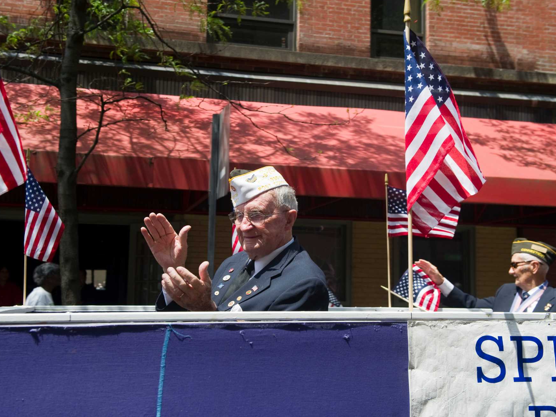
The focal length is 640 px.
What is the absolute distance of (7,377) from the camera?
2.18 m

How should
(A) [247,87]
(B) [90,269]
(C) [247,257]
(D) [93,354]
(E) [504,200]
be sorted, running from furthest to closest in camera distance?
(B) [90,269], (A) [247,87], (E) [504,200], (C) [247,257], (D) [93,354]

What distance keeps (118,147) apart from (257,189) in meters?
5.08

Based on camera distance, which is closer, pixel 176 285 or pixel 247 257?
pixel 176 285

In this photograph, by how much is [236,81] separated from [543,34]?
5.52 m

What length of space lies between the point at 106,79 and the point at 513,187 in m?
6.12

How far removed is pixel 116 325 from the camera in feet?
7.54

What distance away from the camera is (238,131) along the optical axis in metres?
8.88

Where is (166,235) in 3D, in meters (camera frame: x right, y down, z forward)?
(-0.53, 0.13, 3.02)

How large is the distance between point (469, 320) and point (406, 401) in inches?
17.0

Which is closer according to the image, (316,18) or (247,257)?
(247,257)

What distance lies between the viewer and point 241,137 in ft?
28.6

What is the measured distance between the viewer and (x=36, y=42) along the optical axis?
7659 mm

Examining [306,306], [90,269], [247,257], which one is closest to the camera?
[306,306]

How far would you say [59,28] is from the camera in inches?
319

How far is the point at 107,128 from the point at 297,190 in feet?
8.74

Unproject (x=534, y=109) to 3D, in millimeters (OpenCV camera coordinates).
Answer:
(4445, -1715, 11128)

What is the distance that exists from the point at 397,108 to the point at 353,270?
2821 mm

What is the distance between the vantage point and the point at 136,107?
8.94 metres

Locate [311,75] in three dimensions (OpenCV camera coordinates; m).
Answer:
(0.54, -2.18, 10.40)

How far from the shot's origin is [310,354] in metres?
2.46

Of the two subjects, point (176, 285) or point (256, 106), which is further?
point (256, 106)

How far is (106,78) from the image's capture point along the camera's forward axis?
8665 mm
